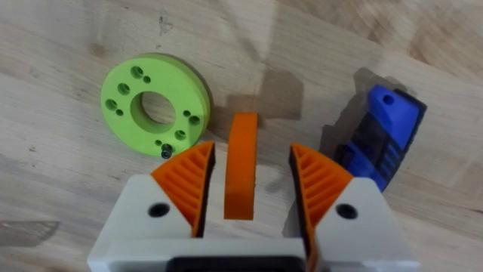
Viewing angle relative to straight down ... 29 degrees
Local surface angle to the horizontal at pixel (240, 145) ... 75 degrees
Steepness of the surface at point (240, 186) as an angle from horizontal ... 37 degrees
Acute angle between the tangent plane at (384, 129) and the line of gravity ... 65 degrees
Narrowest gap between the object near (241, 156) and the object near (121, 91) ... 2.1 cm
